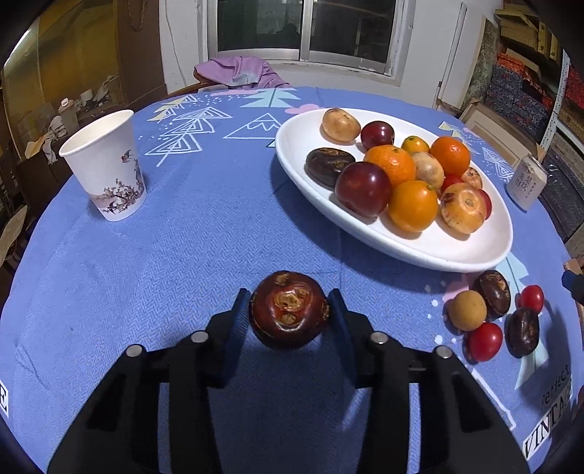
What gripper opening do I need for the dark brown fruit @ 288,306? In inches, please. 1.6
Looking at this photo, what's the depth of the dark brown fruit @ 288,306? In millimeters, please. 104
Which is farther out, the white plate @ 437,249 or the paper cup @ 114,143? white plate
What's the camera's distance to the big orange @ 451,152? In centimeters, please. 16.5
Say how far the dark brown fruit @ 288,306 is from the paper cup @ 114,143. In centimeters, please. 16.3
